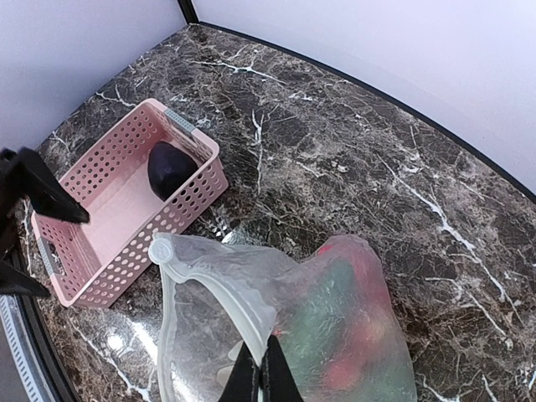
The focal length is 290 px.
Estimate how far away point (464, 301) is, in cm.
28.2
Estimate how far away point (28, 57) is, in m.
0.493
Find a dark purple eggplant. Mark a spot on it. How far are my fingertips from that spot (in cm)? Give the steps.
Where the fingertips would meet: pixel (261, 347), depth ≈ 9.4 cm
Dark purple eggplant: pixel (170, 167), depth ≈ 37.2 cm
Ahead = object depth − fingertip depth = 37.2 − 9.4 = 27.8 cm
Right of the fingertips ≈ -12.1 cm
Down from the fingertips ≈ -9.7 cm
Total distance = √(ahead² + right² + down²) = √(27.8² + (-12.1)² + (-9.7)²) = 31.8 cm
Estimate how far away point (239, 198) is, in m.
0.412
